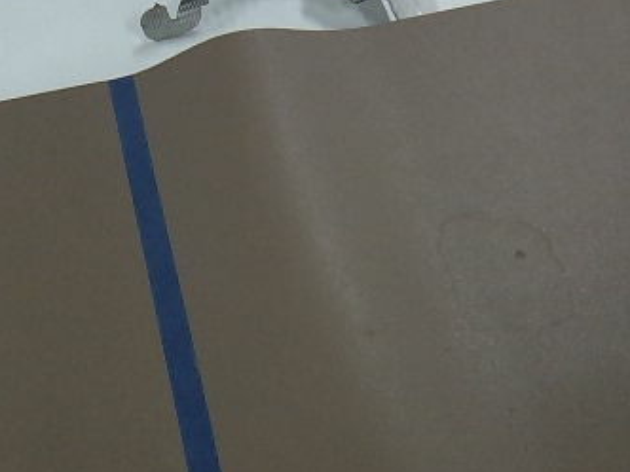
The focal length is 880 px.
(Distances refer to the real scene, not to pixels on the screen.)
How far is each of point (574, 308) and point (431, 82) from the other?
106mm

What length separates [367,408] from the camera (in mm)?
279

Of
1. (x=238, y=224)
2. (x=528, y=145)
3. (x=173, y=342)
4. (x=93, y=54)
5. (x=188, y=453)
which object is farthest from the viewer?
(x=93, y=54)

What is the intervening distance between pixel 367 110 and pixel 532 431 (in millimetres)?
136

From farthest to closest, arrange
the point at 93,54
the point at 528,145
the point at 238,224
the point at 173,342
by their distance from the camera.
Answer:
the point at 93,54 > the point at 528,145 > the point at 238,224 > the point at 173,342

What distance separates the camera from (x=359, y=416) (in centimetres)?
27.7

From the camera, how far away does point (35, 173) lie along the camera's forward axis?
1.069 ft

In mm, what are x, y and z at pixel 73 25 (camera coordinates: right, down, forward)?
(-140, -122, 511)

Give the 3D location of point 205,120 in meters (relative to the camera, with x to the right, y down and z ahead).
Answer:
(-0.042, -0.044, 0.338)

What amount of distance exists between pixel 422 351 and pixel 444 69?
12.3cm

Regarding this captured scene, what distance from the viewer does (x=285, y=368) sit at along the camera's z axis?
285mm

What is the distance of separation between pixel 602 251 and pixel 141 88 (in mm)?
182

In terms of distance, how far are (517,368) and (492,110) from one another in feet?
0.350

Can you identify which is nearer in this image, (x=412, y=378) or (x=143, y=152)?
(x=412, y=378)

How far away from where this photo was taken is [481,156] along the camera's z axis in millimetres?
333

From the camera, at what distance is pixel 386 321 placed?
295 millimetres

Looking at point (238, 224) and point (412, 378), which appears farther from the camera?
point (238, 224)

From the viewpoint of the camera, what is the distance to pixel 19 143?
33.3 centimetres

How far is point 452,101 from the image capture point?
1.137 feet

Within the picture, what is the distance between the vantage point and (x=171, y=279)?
0.302 metres

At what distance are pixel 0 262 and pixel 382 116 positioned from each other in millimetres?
151

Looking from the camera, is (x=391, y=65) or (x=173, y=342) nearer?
(x=173, y=342)

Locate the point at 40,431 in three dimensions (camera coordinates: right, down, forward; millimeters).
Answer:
(-87, 62, 272)
